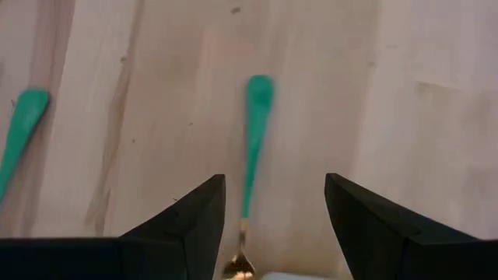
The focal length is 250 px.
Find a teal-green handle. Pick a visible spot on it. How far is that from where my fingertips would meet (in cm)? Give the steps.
Where the fingertips would meet: pixel (274, 184), depth ~ 10.9 cm
Teal-green handle: pixel (260, 93), depth ~ 19.4 cm
Ahead = object depth - fingertip depth = 19.4 - 10.9 = 8.5 cm
Right of the fingertips ~ -0.3 cm
Down from the fingertips ~ -5.6 cm
Distance = sqrt(ahead**2 + right**2 + down**2) = sqrt(8.5**2 + (-0.3)**2 + (-5.6)**2) = 10.2 cm
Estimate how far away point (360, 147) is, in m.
0.21
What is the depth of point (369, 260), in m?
0.07
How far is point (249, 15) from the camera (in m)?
0.20
